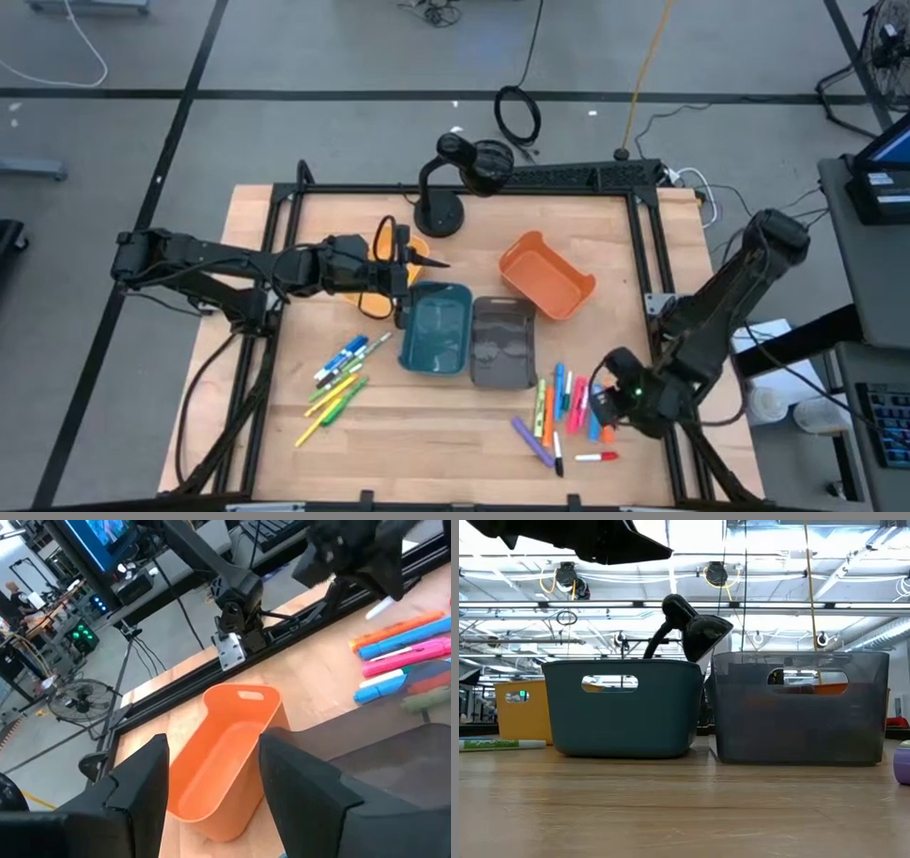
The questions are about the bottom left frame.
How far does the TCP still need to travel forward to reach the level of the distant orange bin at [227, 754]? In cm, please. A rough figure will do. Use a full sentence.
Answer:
Along the tool axis, the distant orange bin at [227, 754] sits beyond the tool tip by 31 cm.
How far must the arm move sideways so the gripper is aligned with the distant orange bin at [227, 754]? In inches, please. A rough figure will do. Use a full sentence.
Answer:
I need to move sideways to line up with the distant orange bin at [227, 754], and the move is 2 in right.
